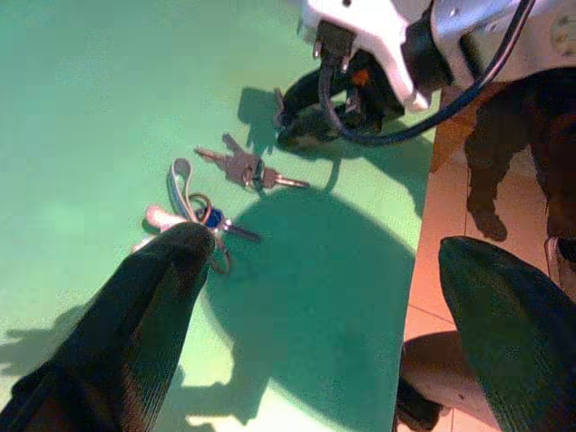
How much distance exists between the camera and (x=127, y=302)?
0.214ft

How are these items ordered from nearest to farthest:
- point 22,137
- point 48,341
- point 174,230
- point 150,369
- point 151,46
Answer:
point 150,369
point 174,230
point 48,341
point 22,137
point 151,46

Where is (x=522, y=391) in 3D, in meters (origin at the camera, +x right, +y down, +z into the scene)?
(0.043, 0.032, 0.067)

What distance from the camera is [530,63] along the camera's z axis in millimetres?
198

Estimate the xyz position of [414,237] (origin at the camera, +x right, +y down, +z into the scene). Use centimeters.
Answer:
(10.1, 1.7, 29.2)

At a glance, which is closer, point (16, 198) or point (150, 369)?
point (150, 369)

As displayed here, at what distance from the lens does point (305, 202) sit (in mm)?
280

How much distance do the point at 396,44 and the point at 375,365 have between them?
19.4cm

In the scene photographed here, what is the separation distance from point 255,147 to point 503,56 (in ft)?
0.59

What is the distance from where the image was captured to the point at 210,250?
0.10m

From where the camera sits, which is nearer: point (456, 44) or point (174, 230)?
point (174, 230)

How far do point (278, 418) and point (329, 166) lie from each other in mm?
189

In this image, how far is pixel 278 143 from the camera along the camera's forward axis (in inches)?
11.96

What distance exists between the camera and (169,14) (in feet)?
1.19

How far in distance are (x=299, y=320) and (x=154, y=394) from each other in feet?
0.54

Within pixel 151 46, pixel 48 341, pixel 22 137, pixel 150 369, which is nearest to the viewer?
pixel 150 369

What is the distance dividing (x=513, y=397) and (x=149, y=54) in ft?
1.15

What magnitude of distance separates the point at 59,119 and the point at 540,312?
0.30 metres

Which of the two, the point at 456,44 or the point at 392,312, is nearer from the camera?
the point at 456,44

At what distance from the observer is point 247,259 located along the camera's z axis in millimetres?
243

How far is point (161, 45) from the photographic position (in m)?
0.33

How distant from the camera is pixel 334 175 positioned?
0.30 meters

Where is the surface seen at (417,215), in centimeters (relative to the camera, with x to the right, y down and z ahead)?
(10.8, 0.0, 30.5)
